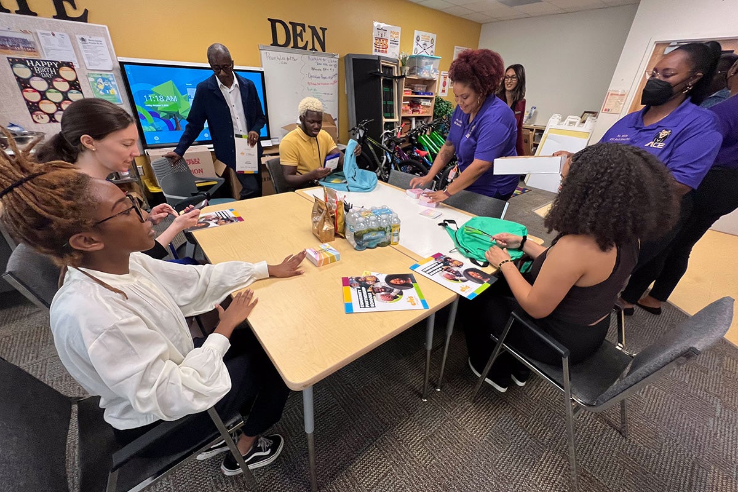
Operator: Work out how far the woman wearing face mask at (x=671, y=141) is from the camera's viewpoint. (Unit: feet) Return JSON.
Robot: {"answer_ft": 6}
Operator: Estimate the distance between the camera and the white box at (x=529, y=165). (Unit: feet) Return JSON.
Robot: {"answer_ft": 6}
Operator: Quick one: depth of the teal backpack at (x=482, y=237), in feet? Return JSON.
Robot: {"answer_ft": 6}
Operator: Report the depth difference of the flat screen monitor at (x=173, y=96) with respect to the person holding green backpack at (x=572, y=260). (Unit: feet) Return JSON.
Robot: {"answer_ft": 7}
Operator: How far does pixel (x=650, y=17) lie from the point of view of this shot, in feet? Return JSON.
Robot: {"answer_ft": 13}
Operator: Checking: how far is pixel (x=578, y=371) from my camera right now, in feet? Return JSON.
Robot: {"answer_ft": 5}
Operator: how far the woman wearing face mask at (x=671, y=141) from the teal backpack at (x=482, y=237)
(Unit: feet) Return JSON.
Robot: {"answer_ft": 3}
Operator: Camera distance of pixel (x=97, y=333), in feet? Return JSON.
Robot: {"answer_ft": 3}
